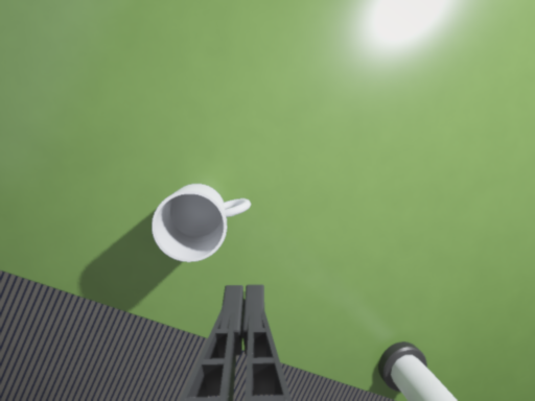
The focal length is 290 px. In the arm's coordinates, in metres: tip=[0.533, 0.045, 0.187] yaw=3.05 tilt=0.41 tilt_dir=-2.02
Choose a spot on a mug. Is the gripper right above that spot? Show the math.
Mug: at (193, 221)
Where the gripper would land: (228, 212)
Gap right in the image ≈ -0.053 m
Gap up in the image ≈ -0.029 m
Image right, in the arm's axes = (cos(yaw), sin(yaw)) = (cos(3.05), sin(3.05)) = (-0.996, 0.091)
Image up, in the arm's axes = (-sin(yaw), cos(yaw)) = (-0.091, -0.996)
Move = gap right × image right + gap up × image up = -0.053 × (-0.996, 0.091) + (-0.029) × (-0.091, -0.996) = (0.055, 0.024) m
New position = tip + move = (0.533, 0.045) + (0.055, 0.024) = (0.588, 0.069) m
Distance to move = √(0.055² + 0.024²) = 0.060 m
Lined up (within 0.02 m)? 0.060 ≥ 0.02, so no
